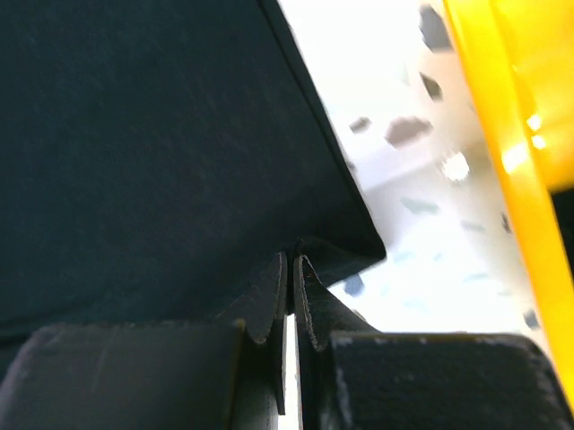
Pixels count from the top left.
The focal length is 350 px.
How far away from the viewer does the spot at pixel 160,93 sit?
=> 19.5 centimetres
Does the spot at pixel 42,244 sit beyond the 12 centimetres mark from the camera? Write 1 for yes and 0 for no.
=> 1
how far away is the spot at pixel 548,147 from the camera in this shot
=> 15.1 centimetres
